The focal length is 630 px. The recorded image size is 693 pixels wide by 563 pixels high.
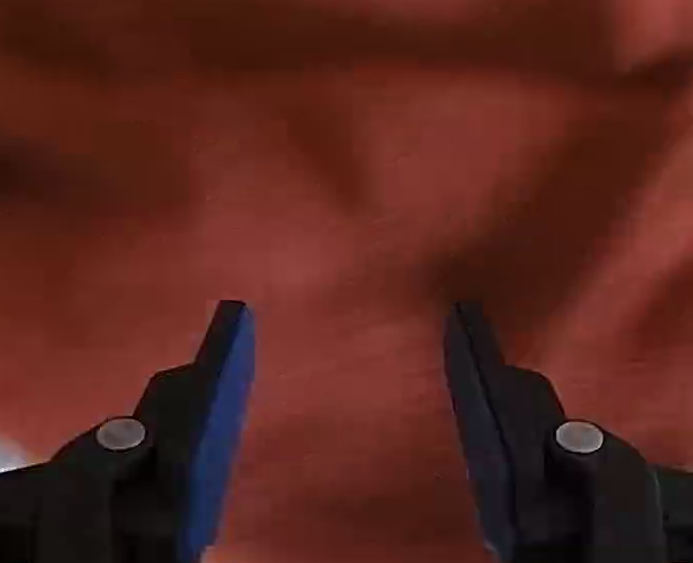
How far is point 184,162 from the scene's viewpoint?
0.717 feet

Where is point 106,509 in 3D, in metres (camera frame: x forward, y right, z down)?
(0.070, -0.029, 0.029)

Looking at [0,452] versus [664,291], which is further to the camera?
[0,452]

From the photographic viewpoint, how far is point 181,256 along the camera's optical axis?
213 mm

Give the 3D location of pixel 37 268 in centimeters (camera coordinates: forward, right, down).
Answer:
(22.2, -11.9, -0.1)

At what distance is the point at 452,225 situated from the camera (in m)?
0.195

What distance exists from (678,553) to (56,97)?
261 millimetres

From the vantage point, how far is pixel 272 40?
225mm

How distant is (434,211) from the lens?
0.648ft

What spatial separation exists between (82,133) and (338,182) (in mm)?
108

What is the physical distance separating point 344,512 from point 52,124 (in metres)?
0.185

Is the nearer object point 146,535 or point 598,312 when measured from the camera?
point 146,535

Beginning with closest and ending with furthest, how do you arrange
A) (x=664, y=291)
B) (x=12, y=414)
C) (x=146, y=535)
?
(x=146, y=535)
(x=664, y=291)
(x=12, y=414)

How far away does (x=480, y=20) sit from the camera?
0.203 meters

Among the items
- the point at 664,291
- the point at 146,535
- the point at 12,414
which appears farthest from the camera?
the point at 12,414

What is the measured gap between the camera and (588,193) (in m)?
0.180

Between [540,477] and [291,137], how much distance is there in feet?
0.527

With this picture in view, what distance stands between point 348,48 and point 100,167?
0.343ft

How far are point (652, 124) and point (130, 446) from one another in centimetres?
17.4

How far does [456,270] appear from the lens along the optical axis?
0.192 m

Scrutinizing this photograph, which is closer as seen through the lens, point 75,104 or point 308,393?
point 308,393

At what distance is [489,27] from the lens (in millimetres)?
202

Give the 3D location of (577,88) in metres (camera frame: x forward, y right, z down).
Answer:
(0.189, 0.076, -0.061)
